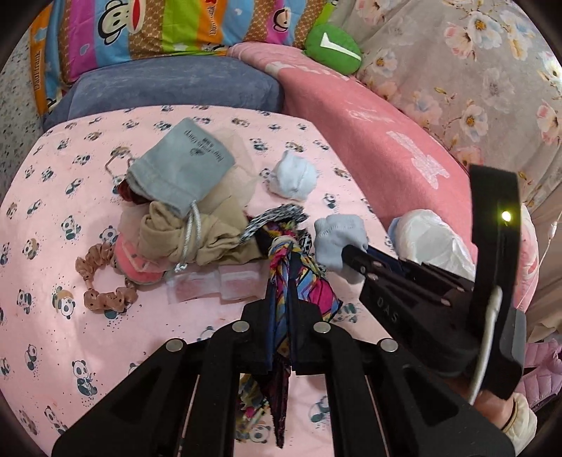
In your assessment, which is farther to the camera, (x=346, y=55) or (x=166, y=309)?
(x=346, y=55)

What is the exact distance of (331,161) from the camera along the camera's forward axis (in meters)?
0.399

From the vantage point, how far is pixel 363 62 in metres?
0.930

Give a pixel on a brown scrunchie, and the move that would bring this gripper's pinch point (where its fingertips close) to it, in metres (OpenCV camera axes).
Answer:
[102, 281], offset (-0.177, 0.018, 0.023)

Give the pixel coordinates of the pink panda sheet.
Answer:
(52,218)

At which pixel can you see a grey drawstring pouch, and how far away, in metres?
(183, 168), 0.171 metres

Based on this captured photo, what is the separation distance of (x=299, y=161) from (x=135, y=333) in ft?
0.888

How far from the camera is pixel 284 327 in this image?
0.304 feet

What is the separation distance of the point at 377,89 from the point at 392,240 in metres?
1.092

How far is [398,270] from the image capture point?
16.0 centimetres

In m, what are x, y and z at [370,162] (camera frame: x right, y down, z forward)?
(0.230, -0.171, 0.513)

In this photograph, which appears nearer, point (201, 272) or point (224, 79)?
point (201, 272)

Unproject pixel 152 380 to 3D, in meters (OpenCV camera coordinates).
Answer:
(-0.043, 0.051, 0.049)

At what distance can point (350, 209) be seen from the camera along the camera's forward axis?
330 mm

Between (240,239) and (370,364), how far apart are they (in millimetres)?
143

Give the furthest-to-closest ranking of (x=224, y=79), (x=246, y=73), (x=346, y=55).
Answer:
(x=346, y=55), (x=246, y=73), (x=224, y=79)

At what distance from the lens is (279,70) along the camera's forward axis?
2.092ft

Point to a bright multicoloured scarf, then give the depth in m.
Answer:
[284, 260], 0.127 m

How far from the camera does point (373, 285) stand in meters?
0.120

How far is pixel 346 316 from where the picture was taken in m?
0.223

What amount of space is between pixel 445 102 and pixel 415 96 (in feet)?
0.566
